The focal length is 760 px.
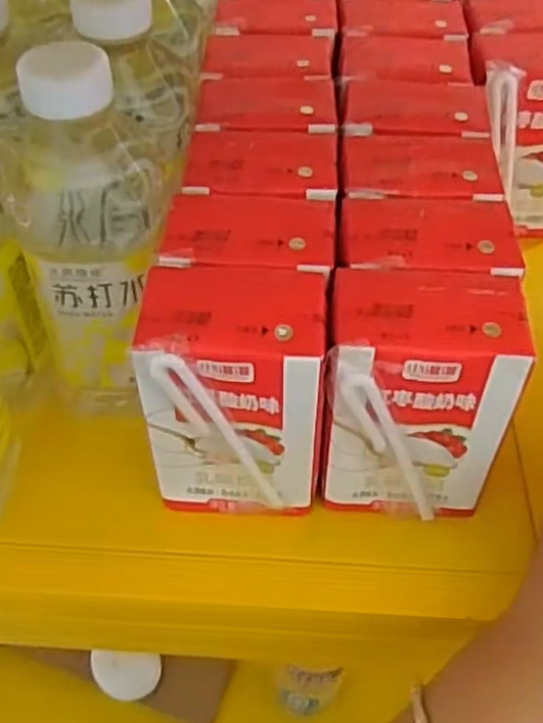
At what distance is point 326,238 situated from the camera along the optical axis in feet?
0.932

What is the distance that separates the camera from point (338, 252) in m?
0.280

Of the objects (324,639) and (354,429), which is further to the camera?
(324,639)

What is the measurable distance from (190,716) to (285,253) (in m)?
0.475

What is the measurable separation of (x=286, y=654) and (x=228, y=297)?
74.6cm

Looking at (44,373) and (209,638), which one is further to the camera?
(209,638)

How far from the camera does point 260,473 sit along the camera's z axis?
0.304 m

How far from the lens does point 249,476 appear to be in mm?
307

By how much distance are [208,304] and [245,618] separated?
2.446ft

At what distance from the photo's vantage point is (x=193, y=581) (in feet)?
3.084

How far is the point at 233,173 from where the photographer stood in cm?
30.9

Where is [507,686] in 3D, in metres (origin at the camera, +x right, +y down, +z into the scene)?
(0.078, 0.107, 0.260)

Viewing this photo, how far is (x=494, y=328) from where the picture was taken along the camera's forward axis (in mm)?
255

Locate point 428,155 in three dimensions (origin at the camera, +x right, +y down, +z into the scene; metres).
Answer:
(0.067, -0.087, 0.318)

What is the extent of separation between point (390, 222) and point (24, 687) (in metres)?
0.518

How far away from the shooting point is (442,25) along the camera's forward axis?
1.285 ft

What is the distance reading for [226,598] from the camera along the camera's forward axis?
0.937 m

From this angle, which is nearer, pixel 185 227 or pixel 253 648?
pixel 185 227

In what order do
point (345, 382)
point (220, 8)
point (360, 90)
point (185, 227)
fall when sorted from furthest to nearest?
point (220, 8)
point (360, 90)
point (185, 227)
point (345, 382)

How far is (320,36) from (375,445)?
221mm

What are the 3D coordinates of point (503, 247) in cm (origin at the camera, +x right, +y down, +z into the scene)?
(8.6, -4.2, 28.2)

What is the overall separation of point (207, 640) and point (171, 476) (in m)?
0.688

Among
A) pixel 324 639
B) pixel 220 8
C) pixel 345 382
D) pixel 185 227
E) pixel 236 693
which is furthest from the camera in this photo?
pixel 324 639
